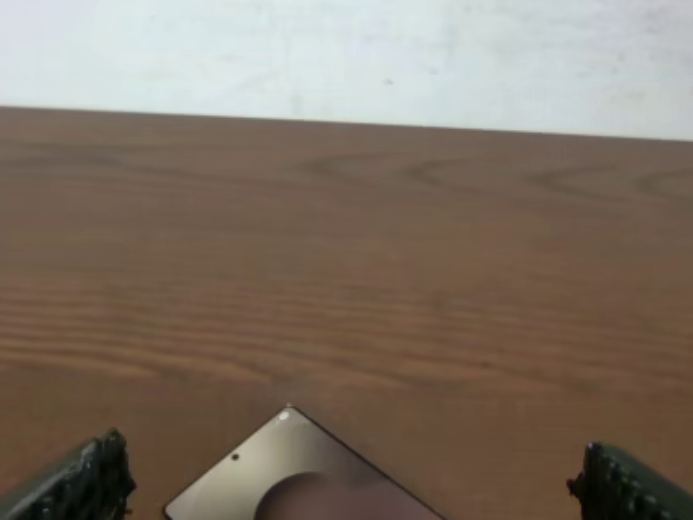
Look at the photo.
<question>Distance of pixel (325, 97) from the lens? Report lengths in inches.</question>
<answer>Its depth is about 23.4 inches.</answer>
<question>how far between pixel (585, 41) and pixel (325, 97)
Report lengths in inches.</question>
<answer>~9.9 inches</answer>
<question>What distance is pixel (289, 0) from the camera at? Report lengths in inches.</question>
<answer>21.4 inches or so.</answer>
